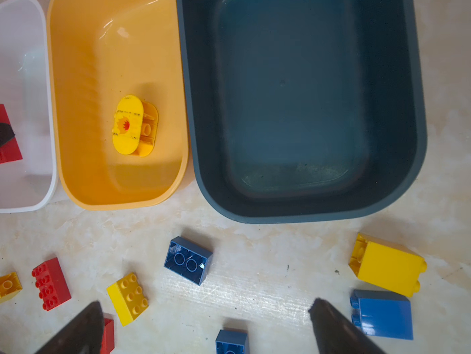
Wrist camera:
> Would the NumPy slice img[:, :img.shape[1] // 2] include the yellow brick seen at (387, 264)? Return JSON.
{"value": "no"}
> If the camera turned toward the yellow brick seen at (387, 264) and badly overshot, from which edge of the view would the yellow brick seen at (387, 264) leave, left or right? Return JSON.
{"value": "left"}
